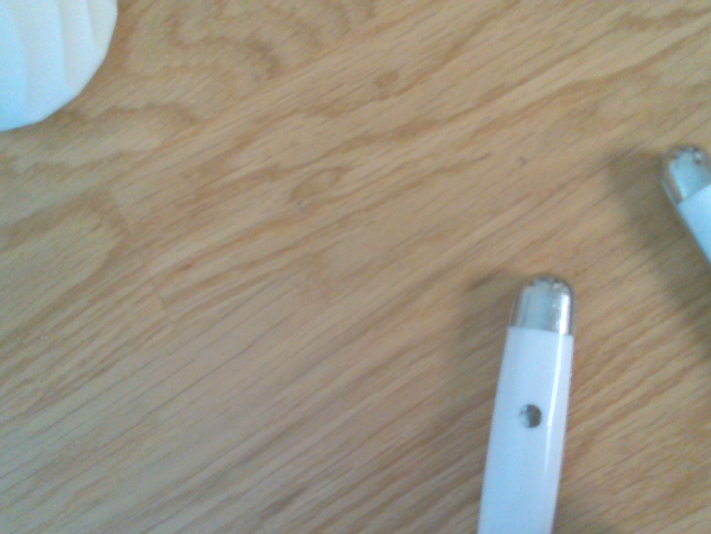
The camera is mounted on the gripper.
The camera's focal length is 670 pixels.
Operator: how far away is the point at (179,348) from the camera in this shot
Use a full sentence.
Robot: In camera coordinates, the point at (179,348) has a depth of 17.7 cm.
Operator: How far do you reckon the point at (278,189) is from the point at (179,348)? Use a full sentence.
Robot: The point at (179,348) lies at a distance from the point at (278,189) of about 4.9 cm.
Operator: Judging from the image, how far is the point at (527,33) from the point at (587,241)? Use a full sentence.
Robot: Going straight from the point at (527,33) to the point at (587,241) covers 5.8 cm.
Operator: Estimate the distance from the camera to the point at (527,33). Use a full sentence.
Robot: The z-distance from the camera to the point at (527,33) is 17.8 cm.
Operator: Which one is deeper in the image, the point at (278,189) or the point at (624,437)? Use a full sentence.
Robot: Comparing the point at (278,189) and the point at (624,437), the more distant object is the point at (278,189).
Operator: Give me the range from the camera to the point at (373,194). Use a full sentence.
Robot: From the lens, the point at (373,194) is about 17.7 cm away.
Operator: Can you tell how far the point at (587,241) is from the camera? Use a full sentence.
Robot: The point at (587,241) lies at roughly 16.6 cm from the camera.
